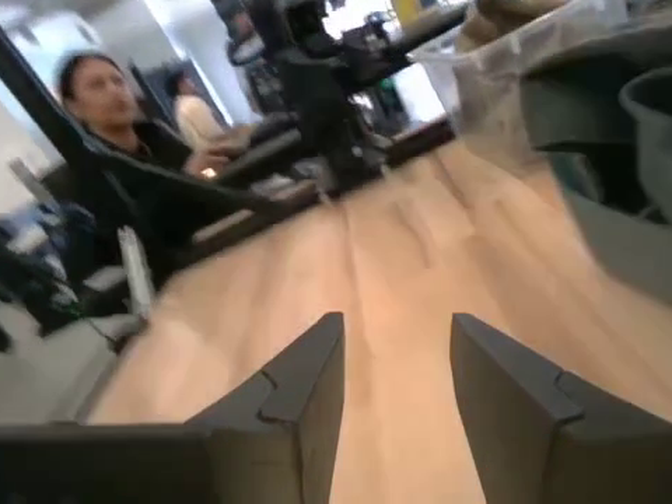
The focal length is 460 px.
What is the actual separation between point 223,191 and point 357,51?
0.339m

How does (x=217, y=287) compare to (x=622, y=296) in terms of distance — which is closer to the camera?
(x=622, y=296)

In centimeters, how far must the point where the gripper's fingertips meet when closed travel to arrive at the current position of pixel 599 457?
6.0

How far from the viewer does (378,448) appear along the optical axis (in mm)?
285

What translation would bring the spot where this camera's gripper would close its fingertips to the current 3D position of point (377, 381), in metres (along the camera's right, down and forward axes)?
(0.015, 0.077, 0.229)

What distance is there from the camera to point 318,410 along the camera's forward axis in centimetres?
6.8

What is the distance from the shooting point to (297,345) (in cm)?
8.6

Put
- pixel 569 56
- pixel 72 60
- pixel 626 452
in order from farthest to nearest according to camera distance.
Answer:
pixel 72 60 → pixel 569 56 → pixel 626 452

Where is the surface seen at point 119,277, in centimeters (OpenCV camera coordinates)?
(-40.6, 4.9, 87.6)

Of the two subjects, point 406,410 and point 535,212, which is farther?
point 535,212

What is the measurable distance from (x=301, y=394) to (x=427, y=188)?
1.835 ft

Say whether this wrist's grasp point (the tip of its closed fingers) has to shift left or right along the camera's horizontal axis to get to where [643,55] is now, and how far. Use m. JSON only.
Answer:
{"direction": "right", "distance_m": 0.113}

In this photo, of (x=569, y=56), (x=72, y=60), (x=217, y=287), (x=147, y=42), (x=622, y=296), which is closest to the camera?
(x=569, y=56)

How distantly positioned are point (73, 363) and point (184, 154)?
919 mm

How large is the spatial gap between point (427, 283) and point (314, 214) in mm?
350

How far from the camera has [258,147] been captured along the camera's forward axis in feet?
3.659

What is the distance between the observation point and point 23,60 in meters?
0.658

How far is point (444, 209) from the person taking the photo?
0.523m

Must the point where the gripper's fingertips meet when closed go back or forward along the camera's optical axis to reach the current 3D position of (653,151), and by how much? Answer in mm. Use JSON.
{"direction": "forward", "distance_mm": 80}

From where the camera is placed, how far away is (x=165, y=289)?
30.61 inches

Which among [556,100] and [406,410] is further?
[406,410]

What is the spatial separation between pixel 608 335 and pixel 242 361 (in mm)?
323

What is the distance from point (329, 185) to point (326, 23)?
259mm

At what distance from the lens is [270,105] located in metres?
0.556

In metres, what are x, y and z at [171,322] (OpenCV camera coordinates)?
(-0.224, 0.097, 0.632)

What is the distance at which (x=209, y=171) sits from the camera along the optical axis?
1.112 metres

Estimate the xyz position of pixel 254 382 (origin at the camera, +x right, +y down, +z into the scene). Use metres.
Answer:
(-0.012, 0.020, 0.070)
